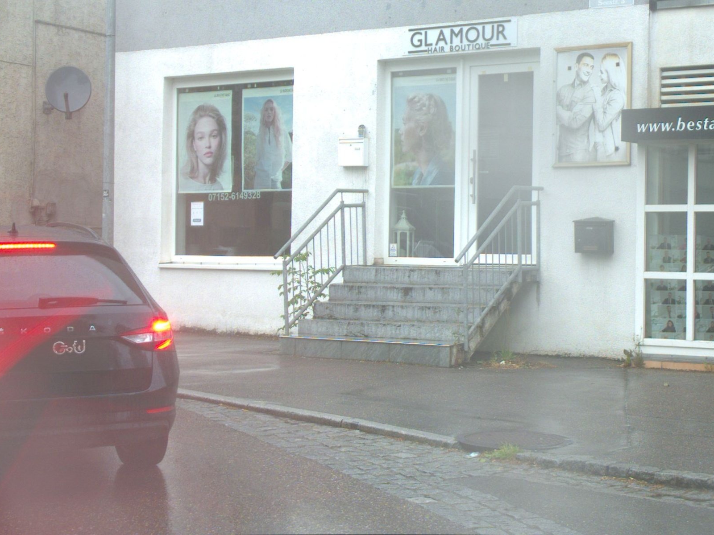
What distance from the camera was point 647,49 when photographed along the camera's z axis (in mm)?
15679

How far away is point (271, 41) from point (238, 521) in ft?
37.7

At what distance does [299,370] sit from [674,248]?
4085 mm

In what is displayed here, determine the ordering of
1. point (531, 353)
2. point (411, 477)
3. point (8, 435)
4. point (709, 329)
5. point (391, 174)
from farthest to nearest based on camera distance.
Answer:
1. point (391, 174)
2. point (531, 353)
3. point (709, 329)
4. point (411, 477)
5. point (8, 435)

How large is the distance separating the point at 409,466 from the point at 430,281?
6.98 meters

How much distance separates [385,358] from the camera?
15.5 metres

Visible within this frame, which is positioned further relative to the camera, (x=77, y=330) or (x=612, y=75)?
(x=612, y=75)

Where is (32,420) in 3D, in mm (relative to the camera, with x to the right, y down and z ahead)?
(-1718, 806, 8111)

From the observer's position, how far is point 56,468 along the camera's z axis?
8190 millimetres

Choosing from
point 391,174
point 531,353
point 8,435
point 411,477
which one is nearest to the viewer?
point 8,435

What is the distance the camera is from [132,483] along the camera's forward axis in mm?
8341

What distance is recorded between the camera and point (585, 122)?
16094mm

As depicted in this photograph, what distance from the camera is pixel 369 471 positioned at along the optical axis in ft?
31.0

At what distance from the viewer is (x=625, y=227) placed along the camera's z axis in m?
15.8

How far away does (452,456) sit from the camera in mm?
10150

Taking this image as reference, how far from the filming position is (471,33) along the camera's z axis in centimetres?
1695

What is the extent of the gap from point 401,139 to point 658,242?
3.72 metres

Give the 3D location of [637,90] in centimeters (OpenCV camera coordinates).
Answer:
(288, -181, 1576)

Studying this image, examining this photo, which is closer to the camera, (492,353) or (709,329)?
(709,329)

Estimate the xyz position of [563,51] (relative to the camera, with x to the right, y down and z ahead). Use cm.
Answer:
(220, -228, 1626)

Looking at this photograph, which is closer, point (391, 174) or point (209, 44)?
point (391, 174)

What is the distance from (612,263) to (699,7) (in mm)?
2733

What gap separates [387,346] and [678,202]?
3345 millimetres
